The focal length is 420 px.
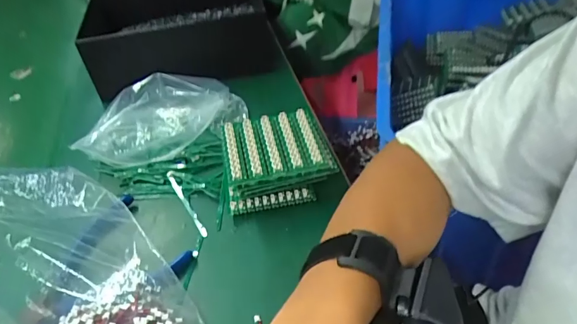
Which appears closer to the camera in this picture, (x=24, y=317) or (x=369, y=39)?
(x=24, y=317)

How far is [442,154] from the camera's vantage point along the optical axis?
328 millimetres

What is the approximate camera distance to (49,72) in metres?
1.189

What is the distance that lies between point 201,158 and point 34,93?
1076mm

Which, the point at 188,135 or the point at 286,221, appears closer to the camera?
the point at 286,221

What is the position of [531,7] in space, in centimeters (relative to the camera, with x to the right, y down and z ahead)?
(51.7, -32.7, 89.3)

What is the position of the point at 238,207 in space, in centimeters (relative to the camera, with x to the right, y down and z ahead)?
(-4.6, 4.2, 38.8)

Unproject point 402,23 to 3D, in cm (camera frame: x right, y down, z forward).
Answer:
(23.7, -28.9, 87.8)

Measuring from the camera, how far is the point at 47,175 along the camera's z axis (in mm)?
320

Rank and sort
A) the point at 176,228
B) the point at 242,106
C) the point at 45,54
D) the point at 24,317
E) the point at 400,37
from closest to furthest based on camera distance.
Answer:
the point at 24,317
the point at 176,228
the point at 242,106
the point at 400,37
the point at 45,54

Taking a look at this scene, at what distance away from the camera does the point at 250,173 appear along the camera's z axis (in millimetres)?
370

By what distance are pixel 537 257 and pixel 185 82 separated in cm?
37.4

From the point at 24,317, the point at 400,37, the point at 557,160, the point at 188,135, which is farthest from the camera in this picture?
the point at 400,37

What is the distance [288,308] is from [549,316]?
0.234 meters

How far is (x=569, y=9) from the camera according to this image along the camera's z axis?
0.857m

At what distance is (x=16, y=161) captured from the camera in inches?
54.50

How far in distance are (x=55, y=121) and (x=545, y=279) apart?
1.373 meters

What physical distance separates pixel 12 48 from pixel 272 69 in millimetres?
866

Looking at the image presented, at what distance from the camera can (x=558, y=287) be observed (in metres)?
0.324

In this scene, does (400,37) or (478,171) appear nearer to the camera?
(478,171)

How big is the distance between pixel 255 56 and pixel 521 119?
1.576ft

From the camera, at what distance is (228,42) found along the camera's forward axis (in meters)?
0.640

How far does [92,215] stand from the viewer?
33.6 centimetres
